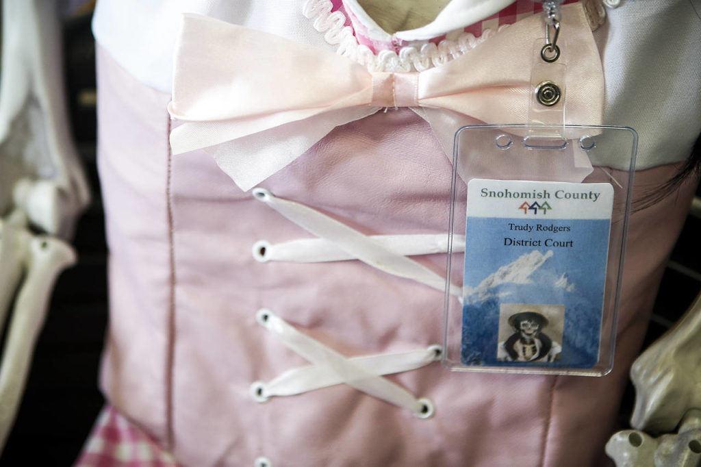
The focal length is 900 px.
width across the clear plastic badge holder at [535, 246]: 79 mm
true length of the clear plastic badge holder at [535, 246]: 112 mm
